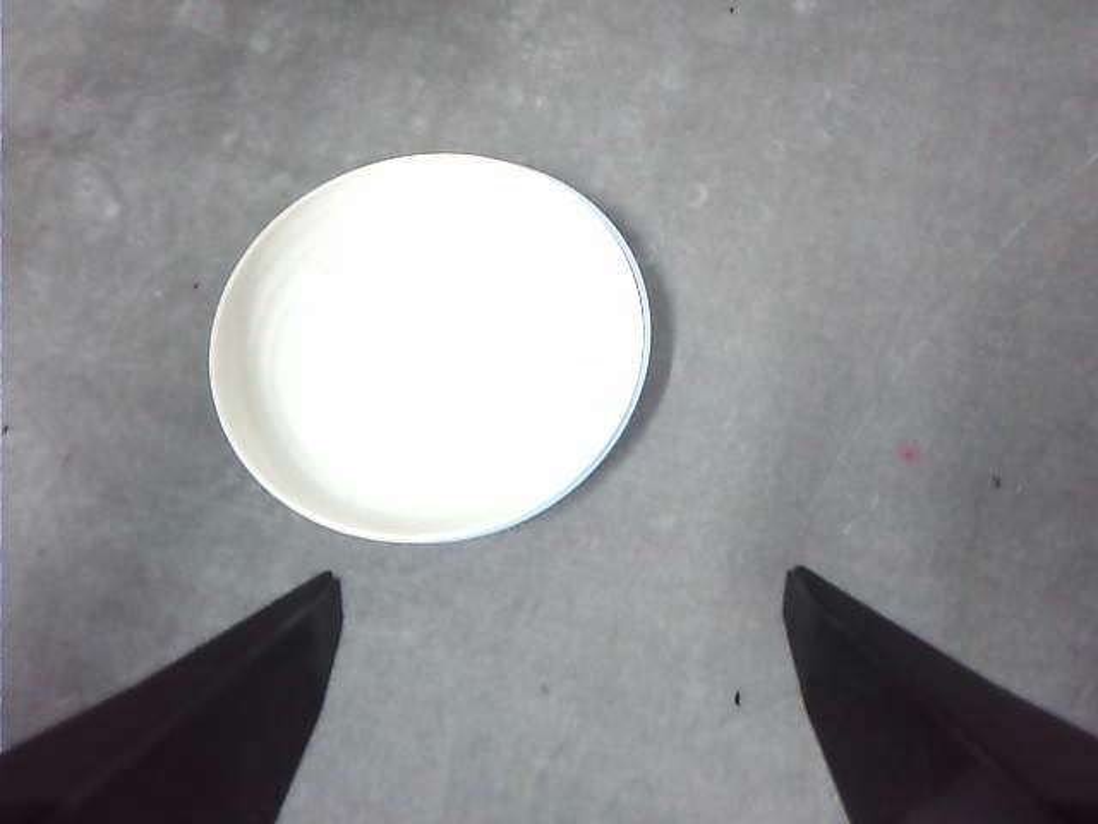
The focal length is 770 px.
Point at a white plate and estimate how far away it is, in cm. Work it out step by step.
Position in the image: (429, 342)
Endpoints: (211, 348), (647, 348)
Span in pixels = 647 - 211 = 436 px
Actual span ≈ 21.1 cm
Depth = focal length · actual span / span in pixels = 770 · 21.1 / 436 = 37.3 cm
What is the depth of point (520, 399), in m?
0.377
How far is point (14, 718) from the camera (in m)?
0.355
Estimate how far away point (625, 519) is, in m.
0.358
